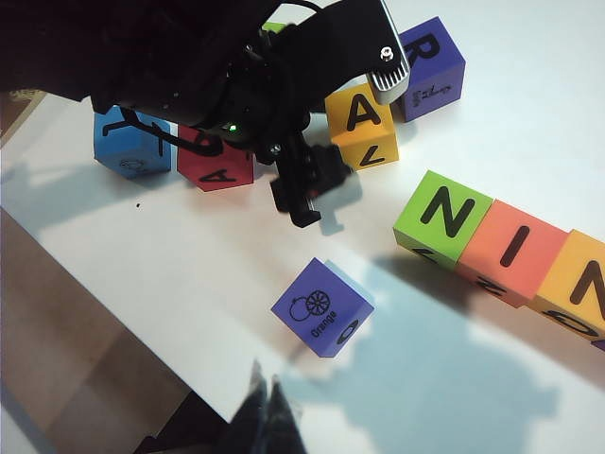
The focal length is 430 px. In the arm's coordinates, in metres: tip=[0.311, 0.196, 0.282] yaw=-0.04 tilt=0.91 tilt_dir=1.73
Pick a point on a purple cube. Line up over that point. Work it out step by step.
Purple cube: at (319, 307)
Going straight down, the gripper lands at: (381, 384)
Gap right in the image: about -0.037 m
Gap up in the image: about 0.052 m
Image right, in the arm's axes = (cos(yaw), sin(yaw)) = (cos(-0.04), sin(-0.04)) = (0.999, -0.040)
Image up, in the arm's axes = (-sin(yaw), cos(yaw)) = (0.040, 0.999)
Move = gap right * image right + gap up * image up = -0.037 * (0.999, -0.040) + 0.052 * (0.040, 0.999) = (-0.035, 0.053) m
Goal = tip + move = (0.311, 0.196) + (-0.035, 0.053) = (0.276, 0.249) m
Length of the move = sqrt((-0.035)^2 + 0.053^2) = 0.064 m
Already lined up (within 0.02 m)? 0.064 >= 0.02, so no
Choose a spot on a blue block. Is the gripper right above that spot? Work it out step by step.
Blue block: at (127, 150)
Going straight down, the gripper lands at: (381, 384)
Gap right in the image: about -0.223 m
Gap up in the image: about 0.201 m
Image right, in the arm's axes = (cos(yaw), sin(yaw)) = (cos(-0.04), sin(-0.04)) = (0.999, -0.040)
Image up, in the arm's axes = (-sin(yaw), cos(yaw)) = (0.040, 0.999)
Move = gap right * image right + gap up * image up = -0.223 * (0.999, -0.040) + 0.201 * (0.040, 0.999) = (-0.215, 0.210) m
Goal = tip + move = (0.311, 0.196) + (-0.215, 0.210) = (0.096, 0.406) m
Length of the move = sqrt((-0.215)^2 + 0.210^2) = 0.301 m
Lined up (within 0.02 m)? 0.301 >= 0.02, so no
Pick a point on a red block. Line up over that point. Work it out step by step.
Red block: at (230, 169)
Going straight down, the gripper lands at: (381, 384)
Gap right in the image: about -0.123 m
Gap up in the image: about 0.178 m
Image right, in the arm's axes = (cos(yaw), sin(yaw)) = (cos(-0.04), sin(-0.04)) = (0.999, -0.040)
Image up, in the arm's axes = (-sin(yaw), cos(yaw)) = (0.040, 0.999)
Move = gap right * image right + gap up * image up = -0.123 * (0.999, -0.040) + 0.178 * (0.040, 0.999) = (-0.116, 0.183) m
Goal = tip + move = (0.311, 0.196) + (-0.116, 0.183) = (0.195, 0.379) m
Length of the move = sqrt((-0.116)^2 + 0.183^2) = 0.217 m
Already lined up (within 0.02 m)? 0.217 >= 0.02, so no
